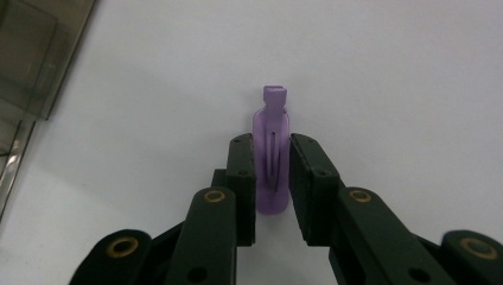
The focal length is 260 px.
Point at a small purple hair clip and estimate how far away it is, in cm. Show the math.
Pixel: (271, 116)
Edges: (271, 86), (271, 214)
Apparent span = 214 − 86 = 128 px
True span ≈ 4.5 cm
Distance = focal length × true span / apparent span = 260 × 4.5 / 128 = 9.1 cm
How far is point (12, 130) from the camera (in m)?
0.118
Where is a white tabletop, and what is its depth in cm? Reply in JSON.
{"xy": [384, 71], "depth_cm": 10.9}
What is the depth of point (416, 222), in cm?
11.2
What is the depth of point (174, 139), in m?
0.116
